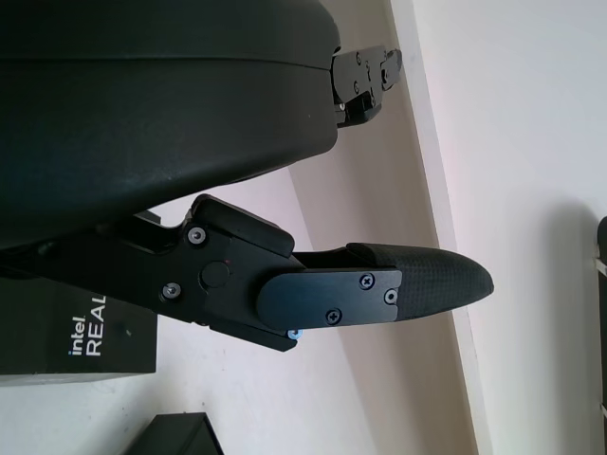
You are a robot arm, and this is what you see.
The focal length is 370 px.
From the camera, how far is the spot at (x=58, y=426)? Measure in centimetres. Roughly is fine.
17 cm.
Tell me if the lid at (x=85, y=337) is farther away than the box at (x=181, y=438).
No.
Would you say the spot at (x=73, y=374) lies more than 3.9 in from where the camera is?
Yes.
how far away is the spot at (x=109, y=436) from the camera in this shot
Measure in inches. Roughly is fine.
7 in.
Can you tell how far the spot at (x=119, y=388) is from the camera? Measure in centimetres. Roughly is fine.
20 cm.
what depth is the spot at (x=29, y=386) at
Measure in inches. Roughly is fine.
6 in.
